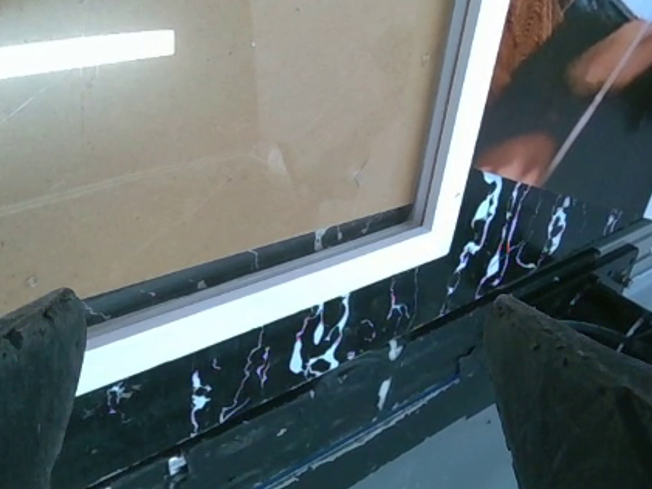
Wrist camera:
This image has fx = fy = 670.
Input: Give me the range from the camera to the point at (470, 477). A rough figure will do.
Output: Around 667 mm
Input: What is the direct line distance between the point at (279, 5) and the point at (470, 477)? A rough figure will do.
Output: Around 544 mm
Input: How far back from the lens is the point at (228, 299)? A rough figure will do.
Output: Around 296 mm
Input: Can you tell how far the point at (267, 135) is from the camera? A rough figure will do.
Output: Around 283 mm
Input: Say the depth of the point at (270, 441). A rough figure will do.
Output: Around 410 mm
